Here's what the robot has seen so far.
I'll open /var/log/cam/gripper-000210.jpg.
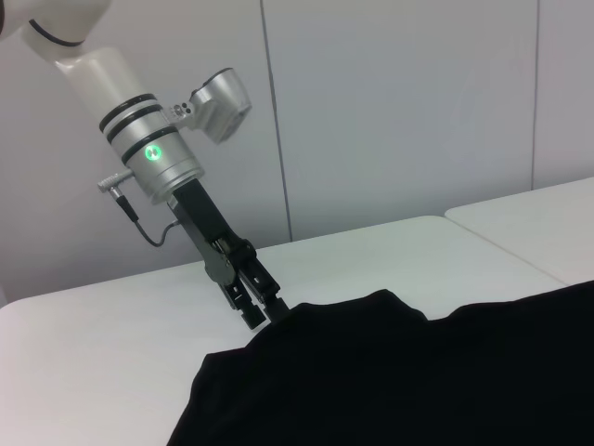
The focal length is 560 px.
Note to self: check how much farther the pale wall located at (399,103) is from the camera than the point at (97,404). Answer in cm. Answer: ~33.4 cm
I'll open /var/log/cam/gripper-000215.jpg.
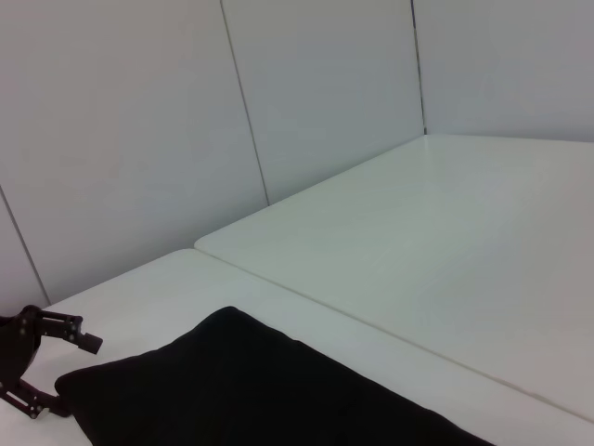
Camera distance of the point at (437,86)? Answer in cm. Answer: ~110.5 cm
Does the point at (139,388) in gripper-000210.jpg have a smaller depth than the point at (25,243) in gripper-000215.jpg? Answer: yes
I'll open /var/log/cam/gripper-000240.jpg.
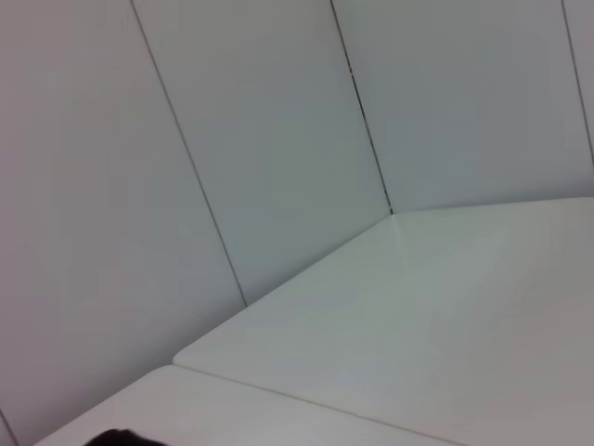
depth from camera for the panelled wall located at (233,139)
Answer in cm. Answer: ~95.2 cm
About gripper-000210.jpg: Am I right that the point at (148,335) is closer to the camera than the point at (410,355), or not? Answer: no
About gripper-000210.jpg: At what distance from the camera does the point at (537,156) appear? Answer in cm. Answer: ~88.8 cm
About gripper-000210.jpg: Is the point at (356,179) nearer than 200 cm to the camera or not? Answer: yes
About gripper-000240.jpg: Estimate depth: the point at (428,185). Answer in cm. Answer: ~109.3 cm
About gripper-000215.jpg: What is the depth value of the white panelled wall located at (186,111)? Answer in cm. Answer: ~89.4 cm
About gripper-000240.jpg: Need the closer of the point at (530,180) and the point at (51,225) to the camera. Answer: the point at (51,225)
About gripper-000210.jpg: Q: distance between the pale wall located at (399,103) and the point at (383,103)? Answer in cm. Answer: ~2.4 cm
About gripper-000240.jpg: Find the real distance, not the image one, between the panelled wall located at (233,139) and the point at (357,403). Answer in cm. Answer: ~53.5 cm
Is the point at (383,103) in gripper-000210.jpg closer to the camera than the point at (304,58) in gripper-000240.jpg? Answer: yes
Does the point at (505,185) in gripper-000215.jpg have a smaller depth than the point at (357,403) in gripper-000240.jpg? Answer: no
